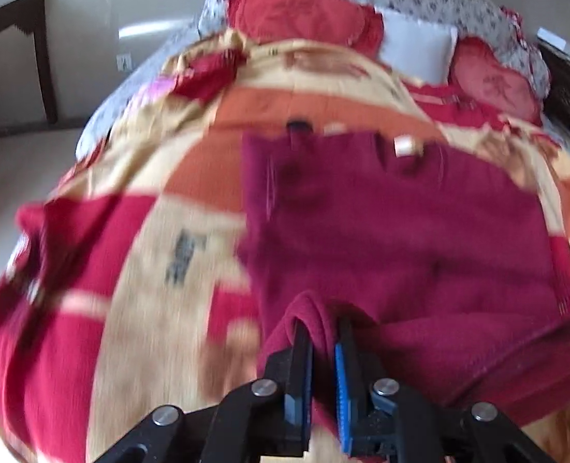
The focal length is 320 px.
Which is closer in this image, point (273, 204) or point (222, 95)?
point (273, 204)

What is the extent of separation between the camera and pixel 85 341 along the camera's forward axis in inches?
7.61

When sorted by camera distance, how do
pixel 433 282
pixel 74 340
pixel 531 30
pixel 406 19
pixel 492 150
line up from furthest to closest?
pixel 531 30 > pixel 406 19 > pixel 492 150 > pixel 433 282 > pixel 74 340

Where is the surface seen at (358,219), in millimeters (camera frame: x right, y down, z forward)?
(71, -12, 301)

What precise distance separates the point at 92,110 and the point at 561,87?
235.5 centimetres

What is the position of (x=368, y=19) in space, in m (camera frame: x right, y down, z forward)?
(0.219, -0.604, 0.727)

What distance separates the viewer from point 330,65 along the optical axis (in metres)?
0.495

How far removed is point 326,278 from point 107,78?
160.7 cm

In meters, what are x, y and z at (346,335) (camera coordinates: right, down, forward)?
(0.021, 0.036, 0.104)

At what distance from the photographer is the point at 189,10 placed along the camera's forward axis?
3.512 feet

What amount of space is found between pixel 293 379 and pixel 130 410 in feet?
0.548

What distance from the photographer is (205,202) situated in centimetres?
30.9

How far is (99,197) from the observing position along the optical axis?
11.62 inches

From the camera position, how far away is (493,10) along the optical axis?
2.509 feet

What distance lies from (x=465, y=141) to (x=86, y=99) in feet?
5.694

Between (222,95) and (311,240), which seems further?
(222,95)

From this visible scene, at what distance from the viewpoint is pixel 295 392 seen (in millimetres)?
75

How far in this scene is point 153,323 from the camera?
0.736ft

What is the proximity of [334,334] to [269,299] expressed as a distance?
0.150 m

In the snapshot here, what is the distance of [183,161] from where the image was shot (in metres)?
0.337

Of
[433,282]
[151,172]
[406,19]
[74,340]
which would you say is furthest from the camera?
[406,19]

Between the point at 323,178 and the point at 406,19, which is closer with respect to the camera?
the point at 323,178

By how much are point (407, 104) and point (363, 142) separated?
18.2cm
